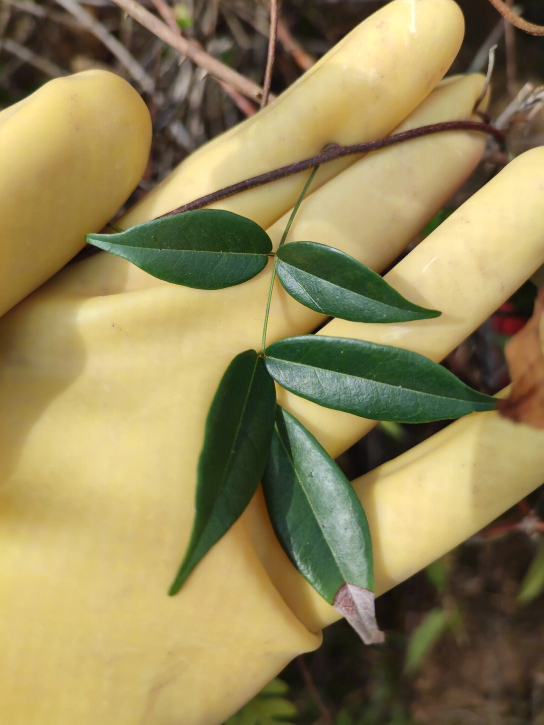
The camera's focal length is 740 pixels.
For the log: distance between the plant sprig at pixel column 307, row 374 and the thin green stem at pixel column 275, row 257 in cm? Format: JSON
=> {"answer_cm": 3.6}
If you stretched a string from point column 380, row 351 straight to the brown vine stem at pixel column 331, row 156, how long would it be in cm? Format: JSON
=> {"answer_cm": 6.5}
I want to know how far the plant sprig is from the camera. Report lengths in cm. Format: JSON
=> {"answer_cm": 21.2}
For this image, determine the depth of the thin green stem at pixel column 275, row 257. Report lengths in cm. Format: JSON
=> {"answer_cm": 21.9}
